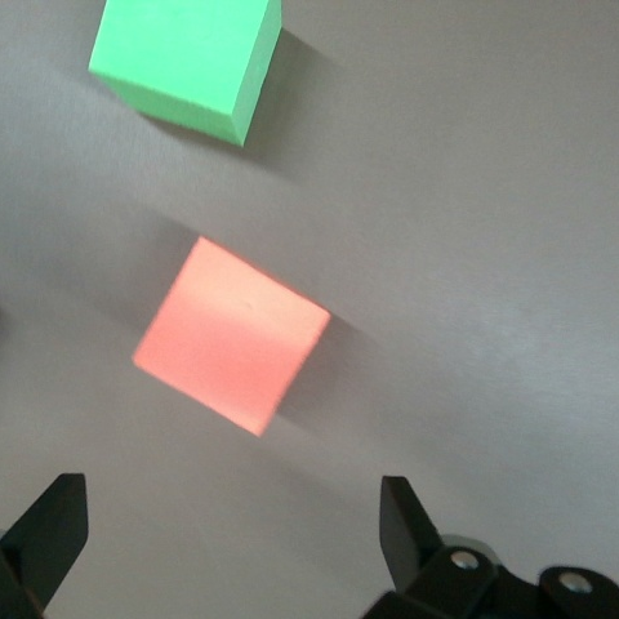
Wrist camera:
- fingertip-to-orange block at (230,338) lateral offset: left 4mm
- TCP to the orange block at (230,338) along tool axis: 47mm
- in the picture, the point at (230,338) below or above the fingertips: above
